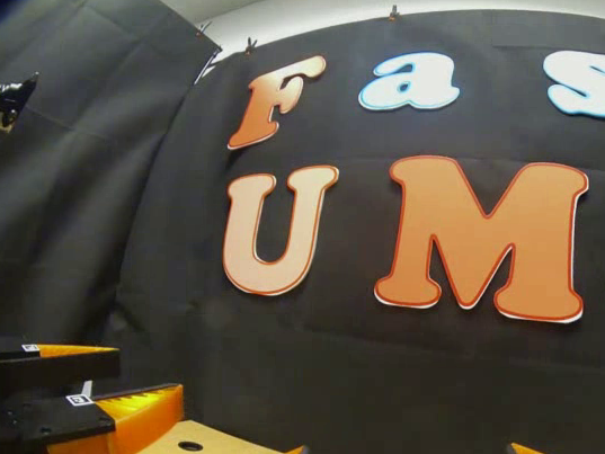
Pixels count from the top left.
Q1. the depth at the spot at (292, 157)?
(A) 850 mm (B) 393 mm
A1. A

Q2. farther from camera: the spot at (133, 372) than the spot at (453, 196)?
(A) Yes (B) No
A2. A

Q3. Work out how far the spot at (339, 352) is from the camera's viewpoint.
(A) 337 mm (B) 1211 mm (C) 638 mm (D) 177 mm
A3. C

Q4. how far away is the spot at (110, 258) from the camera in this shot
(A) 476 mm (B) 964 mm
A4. B

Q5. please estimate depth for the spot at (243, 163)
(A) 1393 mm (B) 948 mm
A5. B

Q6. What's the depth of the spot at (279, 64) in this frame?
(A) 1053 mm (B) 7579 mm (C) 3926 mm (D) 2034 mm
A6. A

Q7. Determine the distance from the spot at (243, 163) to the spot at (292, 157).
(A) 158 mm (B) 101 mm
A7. A

